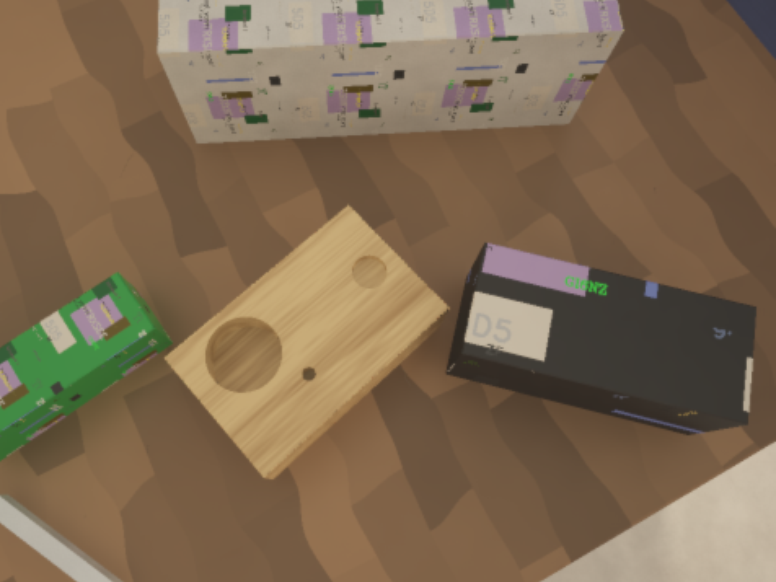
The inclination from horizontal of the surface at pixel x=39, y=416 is 89 degrees.
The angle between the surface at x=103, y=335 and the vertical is 90 degrees.
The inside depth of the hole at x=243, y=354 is 2.1 centimetres.
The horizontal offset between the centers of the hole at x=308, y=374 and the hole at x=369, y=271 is 6.0 centimetres.
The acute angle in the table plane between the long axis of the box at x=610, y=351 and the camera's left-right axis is 13 degrees.
